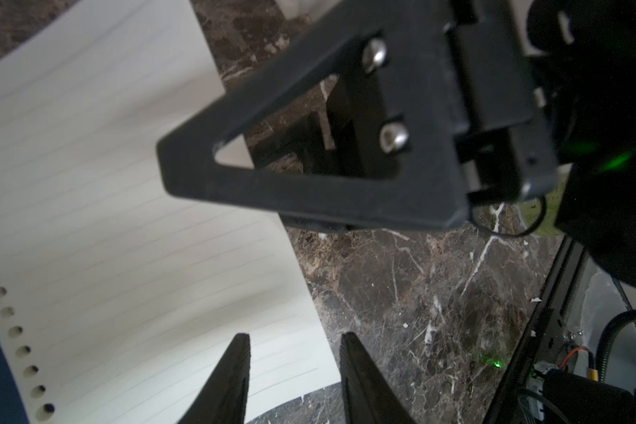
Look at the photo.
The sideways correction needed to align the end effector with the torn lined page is 10 cm left.
